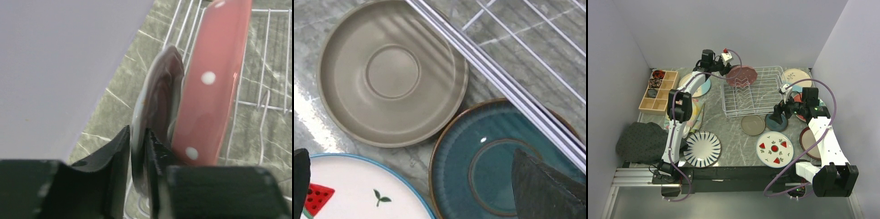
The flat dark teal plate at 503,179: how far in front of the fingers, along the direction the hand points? approximately 7.7cm
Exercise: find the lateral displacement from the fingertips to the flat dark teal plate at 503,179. right by 7.9cm
